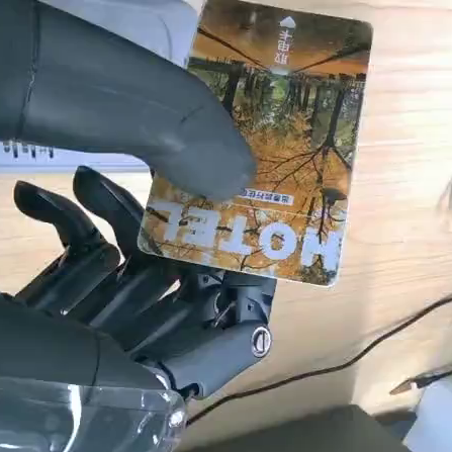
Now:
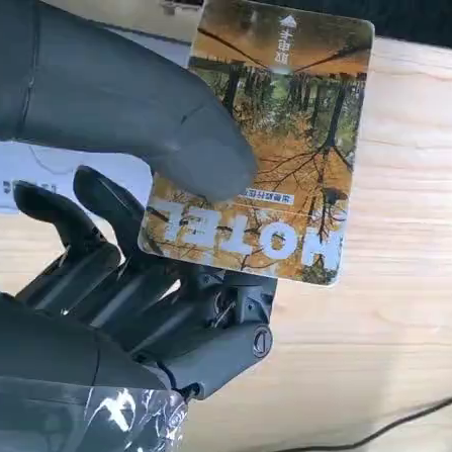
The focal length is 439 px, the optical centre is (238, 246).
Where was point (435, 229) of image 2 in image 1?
[389, 149]
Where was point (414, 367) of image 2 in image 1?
[388, 284]
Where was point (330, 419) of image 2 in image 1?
[321, 344]
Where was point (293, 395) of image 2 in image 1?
[286, 326]
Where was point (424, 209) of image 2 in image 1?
[377, 132]
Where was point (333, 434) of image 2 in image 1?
[326, 359]
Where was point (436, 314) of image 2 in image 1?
[401, 231]
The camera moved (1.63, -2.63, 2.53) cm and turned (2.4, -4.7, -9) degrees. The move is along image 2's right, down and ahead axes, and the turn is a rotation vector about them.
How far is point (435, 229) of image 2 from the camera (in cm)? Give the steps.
Match in image 1: (389, 149)
Lens distortion: small
With the camera's turn undone = (389, 149) rotated by (-2.4, 4.7, 9) degrees = (442, 193)
Disparity in y = 193 - 229 = -36 px
Pixels from centre = 193 - 246 = -53 px
Depth = (focal length * move down - pixels from centre * move ahead) / disparity = (439 * (-2.63) - (-53) * 2.53) / (-36) = (-1154.57 - (-134.09)) / (-36) = -1020.48 / (-36) = 28.3 cm
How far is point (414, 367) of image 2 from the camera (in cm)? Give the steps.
Match in image 1: (388, 284)
Lens distortion: small
With the camera's turn undone = (388, 284) rotated by (-2.4, 4.7, 9) degrees = (421, 331)
Disparity in y = 331 - 367 = -36 px
Pixels from centre = 331 - 246 = 85 px
Depth = (focal length * move down - pixels from centre * move ahead) / disparity = (439 * (-2.63) - 85 * 2.53) / (-36) = (-1154.57 - 215.05) / (-36) = -1369.62 / (-36) = 38.0 cm
